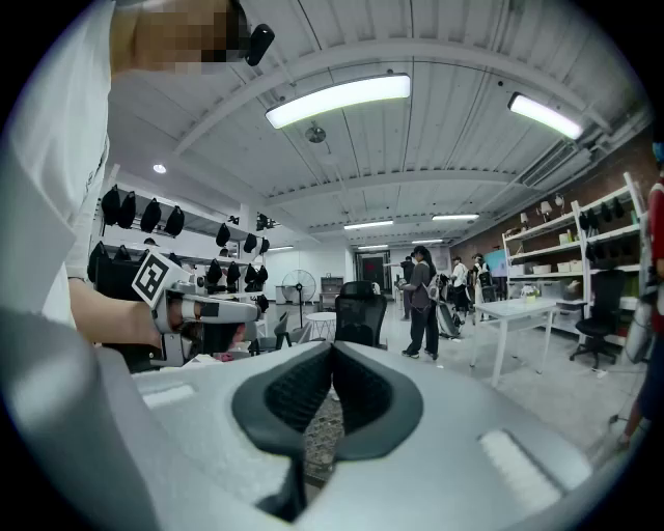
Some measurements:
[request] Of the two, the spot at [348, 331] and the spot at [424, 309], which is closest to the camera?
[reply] The spot at [348, 331]
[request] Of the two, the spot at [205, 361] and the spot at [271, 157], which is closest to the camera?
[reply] The spot at [205, 361]
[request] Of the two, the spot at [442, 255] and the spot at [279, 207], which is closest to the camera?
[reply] The spot at [279, 207]
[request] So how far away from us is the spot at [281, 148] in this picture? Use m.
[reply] 1.81 metres
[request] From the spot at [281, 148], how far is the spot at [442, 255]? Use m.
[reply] 5.39 metres
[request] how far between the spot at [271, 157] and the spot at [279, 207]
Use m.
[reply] 1.65 metres
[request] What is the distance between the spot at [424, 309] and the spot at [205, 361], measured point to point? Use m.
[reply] 2.25 metres
